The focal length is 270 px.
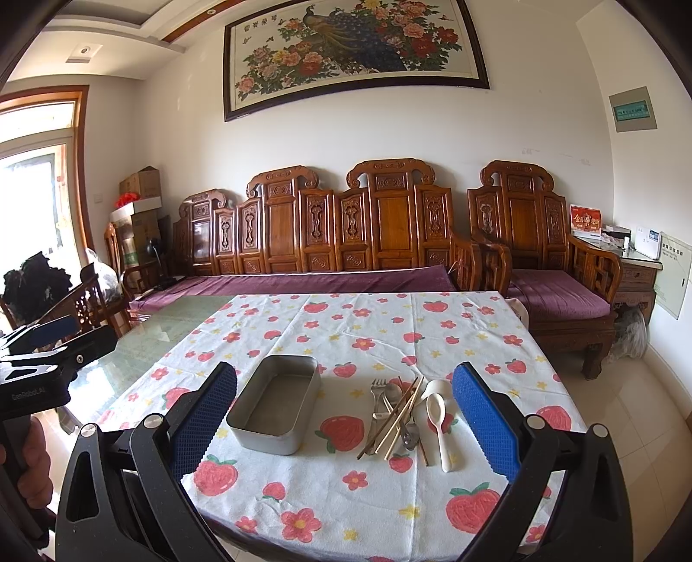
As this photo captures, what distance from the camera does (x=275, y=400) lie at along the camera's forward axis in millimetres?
483

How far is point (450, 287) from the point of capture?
1169 millimetres

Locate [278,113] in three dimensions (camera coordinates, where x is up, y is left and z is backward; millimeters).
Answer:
(1192, 443, -1453)

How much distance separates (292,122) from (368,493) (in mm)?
1853

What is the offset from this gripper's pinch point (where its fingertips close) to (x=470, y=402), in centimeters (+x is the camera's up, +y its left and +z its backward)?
(-0.9, -5.0, 3.6)

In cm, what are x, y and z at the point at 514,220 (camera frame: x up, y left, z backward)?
(41.9, -99.7, -130.1)

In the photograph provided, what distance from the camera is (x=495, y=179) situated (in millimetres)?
1303

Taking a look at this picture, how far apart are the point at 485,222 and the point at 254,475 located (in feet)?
5.14

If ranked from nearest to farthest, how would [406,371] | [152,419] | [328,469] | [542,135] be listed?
[152,419] < [328,469] < [406,371] < [542,135]

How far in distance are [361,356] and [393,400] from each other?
0.17 meters

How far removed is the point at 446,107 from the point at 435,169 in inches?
16.61

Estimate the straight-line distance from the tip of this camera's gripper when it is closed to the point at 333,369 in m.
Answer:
0.46

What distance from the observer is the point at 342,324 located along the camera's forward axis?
0.75 m

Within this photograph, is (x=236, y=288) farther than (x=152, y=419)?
Yes

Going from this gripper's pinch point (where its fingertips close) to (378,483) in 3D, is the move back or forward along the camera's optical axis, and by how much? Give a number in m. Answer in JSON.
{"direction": "forward", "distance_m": 0.173}

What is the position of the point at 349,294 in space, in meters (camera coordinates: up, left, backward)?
(-0.008, -0.018, -0.947)

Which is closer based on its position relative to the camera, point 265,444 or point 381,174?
point 265,444

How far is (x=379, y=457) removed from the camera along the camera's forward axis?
345 mm

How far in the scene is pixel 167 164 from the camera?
1.74m

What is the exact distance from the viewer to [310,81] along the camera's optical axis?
51.75 inches

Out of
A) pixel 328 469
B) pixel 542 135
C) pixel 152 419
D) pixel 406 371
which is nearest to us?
pixel 152 419

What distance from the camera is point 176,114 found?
156.4 centimetres

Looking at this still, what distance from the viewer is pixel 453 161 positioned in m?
1.35

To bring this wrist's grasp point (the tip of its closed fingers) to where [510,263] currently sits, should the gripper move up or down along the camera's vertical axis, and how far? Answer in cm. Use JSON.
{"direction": "up", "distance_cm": 14.4}

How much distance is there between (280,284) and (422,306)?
0.89m

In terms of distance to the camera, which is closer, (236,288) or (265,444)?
(265,444)

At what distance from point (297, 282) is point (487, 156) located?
136.7cm
